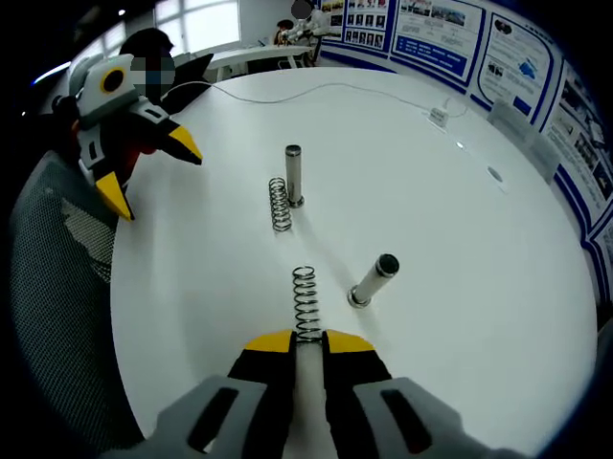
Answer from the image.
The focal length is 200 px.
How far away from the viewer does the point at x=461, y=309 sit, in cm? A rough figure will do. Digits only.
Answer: 13
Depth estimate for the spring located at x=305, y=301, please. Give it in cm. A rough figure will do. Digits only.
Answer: 14
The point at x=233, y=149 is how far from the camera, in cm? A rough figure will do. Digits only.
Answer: 23
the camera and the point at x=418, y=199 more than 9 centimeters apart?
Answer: yes
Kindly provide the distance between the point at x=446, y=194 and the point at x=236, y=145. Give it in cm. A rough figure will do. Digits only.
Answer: 28
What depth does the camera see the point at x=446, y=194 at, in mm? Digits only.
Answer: 205
